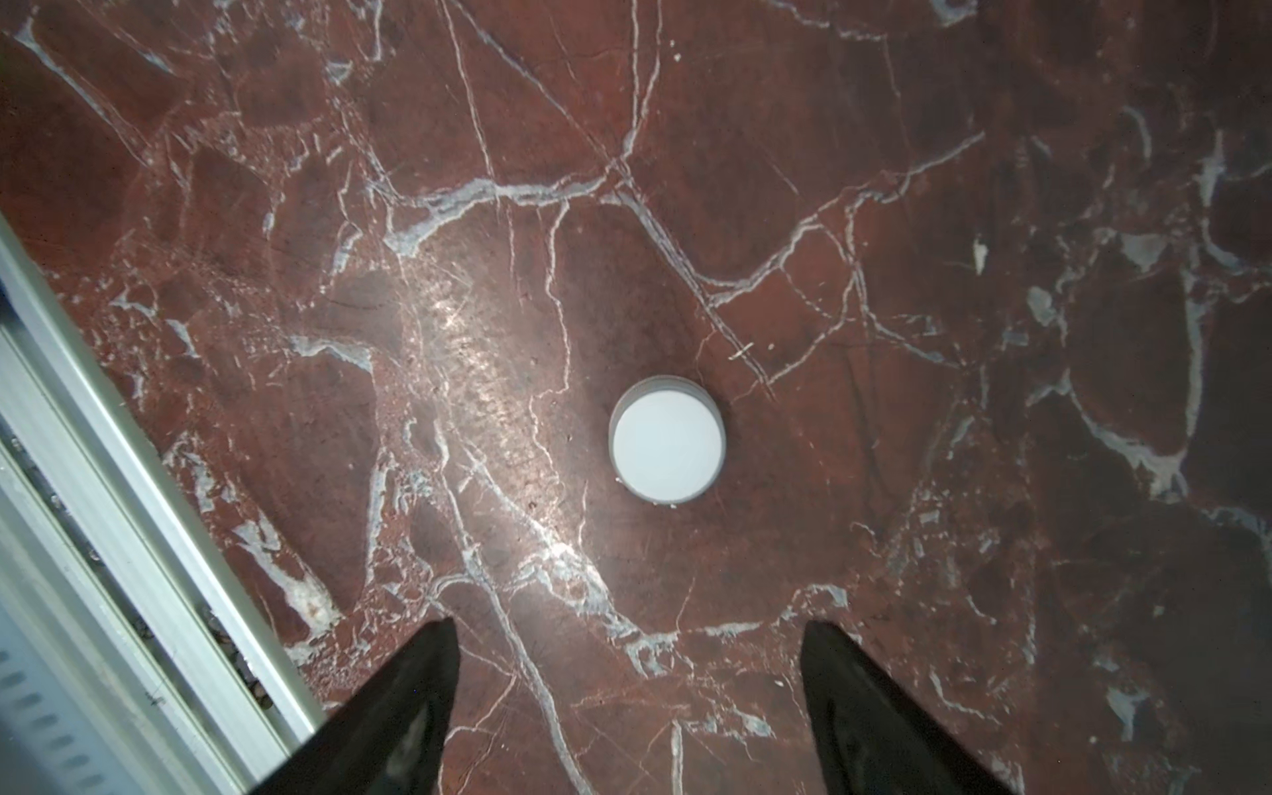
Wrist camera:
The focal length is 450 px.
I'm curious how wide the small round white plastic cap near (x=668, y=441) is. About 3.9 cm.
